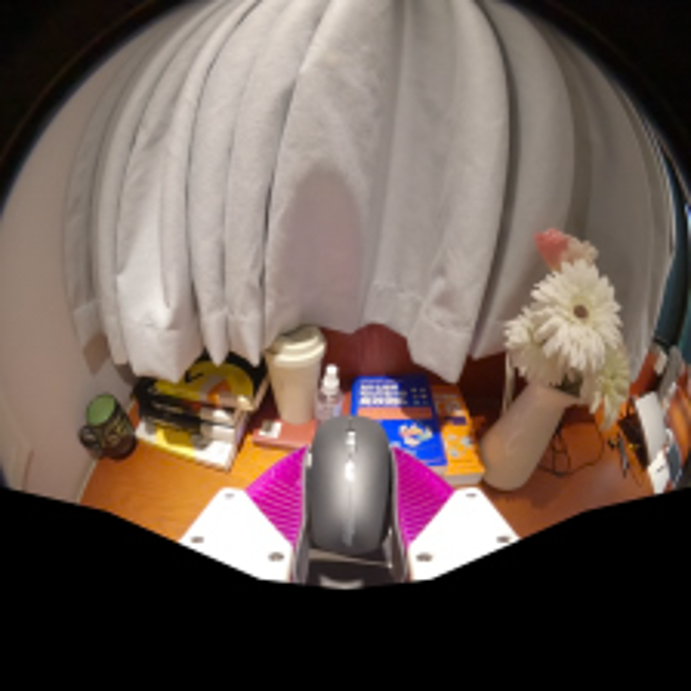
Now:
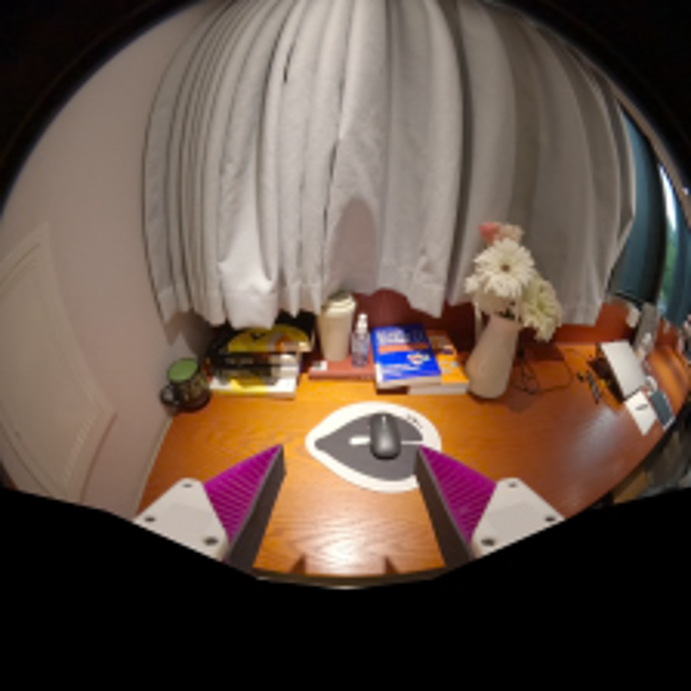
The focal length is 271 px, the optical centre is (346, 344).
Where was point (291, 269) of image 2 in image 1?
[207, 290]
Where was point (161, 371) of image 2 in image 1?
[83, 406]
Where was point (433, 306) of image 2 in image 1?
[449, 366]
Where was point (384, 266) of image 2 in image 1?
[376, 291]
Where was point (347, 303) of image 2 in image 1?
[309, 347]
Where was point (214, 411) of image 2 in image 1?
[136, 466]
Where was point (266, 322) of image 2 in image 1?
[169, 372]
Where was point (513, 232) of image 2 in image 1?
[586, 252]
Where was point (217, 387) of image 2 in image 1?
[143, 435]
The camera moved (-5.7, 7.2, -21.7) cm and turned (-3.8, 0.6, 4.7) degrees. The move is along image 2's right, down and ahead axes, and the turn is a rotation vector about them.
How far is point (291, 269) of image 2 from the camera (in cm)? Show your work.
In image 1: (207, 290)
Lens distortion: too large to triangulate
Depth by eye ≈ 46.8 cm
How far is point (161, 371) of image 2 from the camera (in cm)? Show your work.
In image 1: (83, 406)
Lens distortion: too large to triangulate
Depth by eye ≈ 50.2 cm
